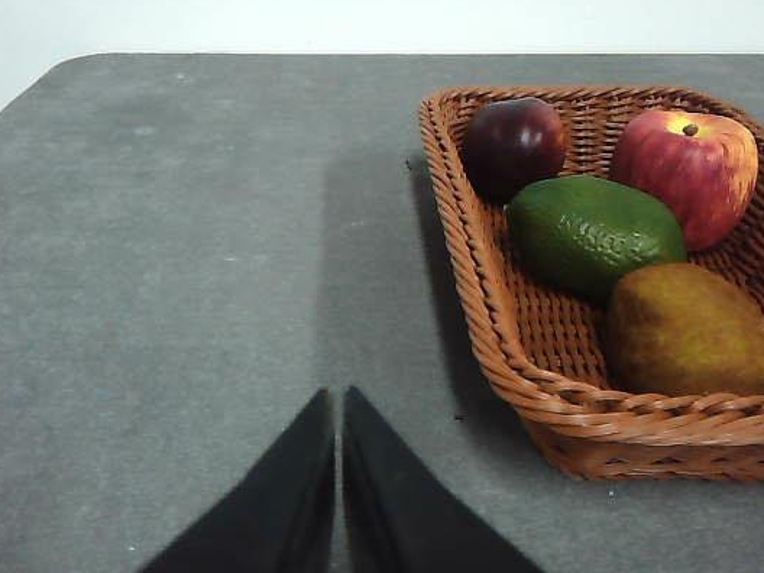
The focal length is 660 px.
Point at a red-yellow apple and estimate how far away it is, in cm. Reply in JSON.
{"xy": [685, 170], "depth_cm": 32.5}
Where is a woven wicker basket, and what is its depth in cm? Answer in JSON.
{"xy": [502, 321], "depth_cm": 22.9}
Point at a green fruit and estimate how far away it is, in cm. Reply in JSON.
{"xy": [593, 235], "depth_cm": 30.0}
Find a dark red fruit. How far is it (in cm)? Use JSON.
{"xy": [514, 145], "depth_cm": 37.4}
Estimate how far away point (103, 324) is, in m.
0.324
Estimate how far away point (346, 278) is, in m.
0.358
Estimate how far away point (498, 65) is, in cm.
67.9
